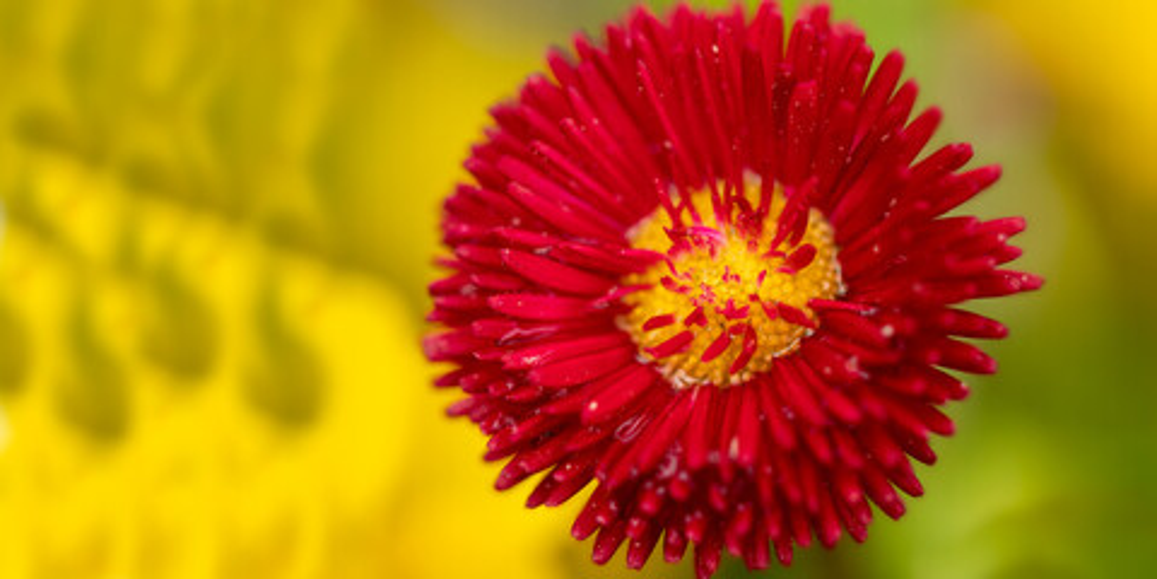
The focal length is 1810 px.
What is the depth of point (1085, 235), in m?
0.138
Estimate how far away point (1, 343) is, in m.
0.127
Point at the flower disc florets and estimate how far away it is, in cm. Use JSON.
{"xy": [729, 285], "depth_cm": 9.7}
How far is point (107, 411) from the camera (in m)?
0.131
